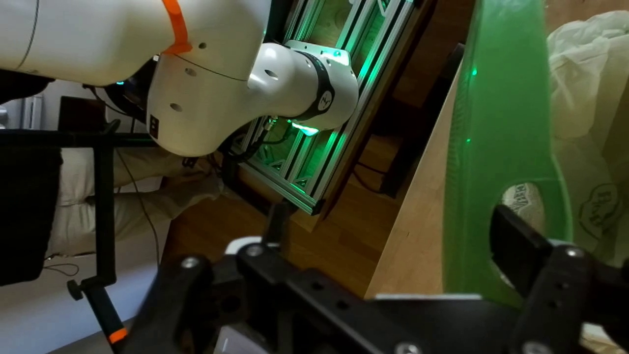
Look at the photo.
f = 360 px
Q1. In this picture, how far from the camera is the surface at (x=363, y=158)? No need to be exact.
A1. approx. 158 centimetres

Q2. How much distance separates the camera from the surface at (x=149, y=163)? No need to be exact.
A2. approx. 140 centimetres

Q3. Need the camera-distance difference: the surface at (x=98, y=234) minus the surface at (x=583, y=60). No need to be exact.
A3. approx. 30 centimetres

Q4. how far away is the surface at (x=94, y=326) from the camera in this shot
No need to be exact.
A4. approx. 216 centimetres

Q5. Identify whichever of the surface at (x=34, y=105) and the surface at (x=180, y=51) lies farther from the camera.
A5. the surface at (x=34, y=105)

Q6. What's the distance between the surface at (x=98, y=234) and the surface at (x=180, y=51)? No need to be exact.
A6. approx. 43 centimetres

